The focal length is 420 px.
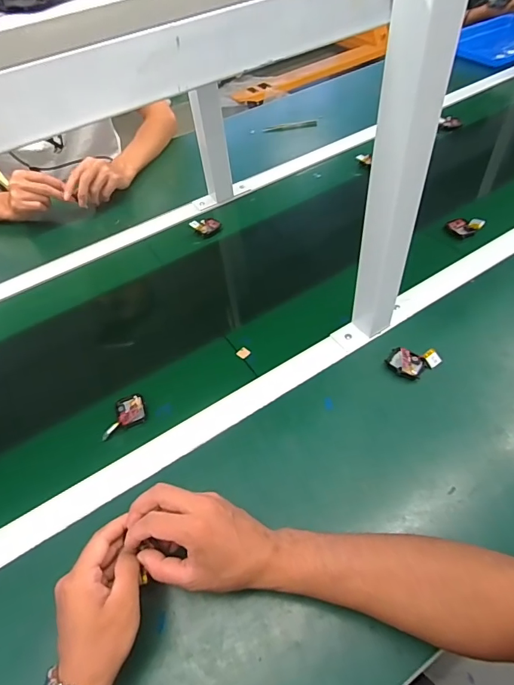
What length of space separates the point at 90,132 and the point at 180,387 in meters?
0.749

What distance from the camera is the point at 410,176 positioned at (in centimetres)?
40.5

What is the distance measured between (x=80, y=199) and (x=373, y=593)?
78.9 cm

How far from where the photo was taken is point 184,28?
260mm

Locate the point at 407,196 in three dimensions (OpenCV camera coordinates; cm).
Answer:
(15.3, -14.9, 42.5)

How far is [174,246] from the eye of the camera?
76.4cm

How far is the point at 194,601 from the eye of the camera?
41.0cm

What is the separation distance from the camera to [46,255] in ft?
2.770

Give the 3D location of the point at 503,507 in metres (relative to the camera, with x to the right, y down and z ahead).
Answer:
(0.258, 0.173, 0.436)

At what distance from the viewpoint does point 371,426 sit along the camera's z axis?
503 mm

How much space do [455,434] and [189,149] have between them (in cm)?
83.3

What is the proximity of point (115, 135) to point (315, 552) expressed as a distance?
1.084 m

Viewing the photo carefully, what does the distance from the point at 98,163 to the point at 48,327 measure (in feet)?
2.436

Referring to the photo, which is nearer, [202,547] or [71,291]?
[202,547]

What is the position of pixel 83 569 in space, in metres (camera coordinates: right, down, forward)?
(-0.146, 0.191, 0.350)

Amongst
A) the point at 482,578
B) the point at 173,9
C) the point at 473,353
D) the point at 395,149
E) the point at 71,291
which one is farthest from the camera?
the point at 71,291

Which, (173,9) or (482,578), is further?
(482,578)

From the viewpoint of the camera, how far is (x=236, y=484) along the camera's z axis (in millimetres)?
475

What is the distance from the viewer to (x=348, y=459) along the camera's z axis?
48.0 centimetres

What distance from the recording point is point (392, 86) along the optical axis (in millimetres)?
359

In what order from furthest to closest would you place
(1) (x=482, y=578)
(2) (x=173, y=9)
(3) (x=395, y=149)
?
1. (3) (x=395, y=149)
2. (1) (x=482, y=578)
3. (2) (x=173, y=9)

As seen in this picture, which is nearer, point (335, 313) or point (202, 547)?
point (202, 547)

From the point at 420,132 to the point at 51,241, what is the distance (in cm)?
74.0
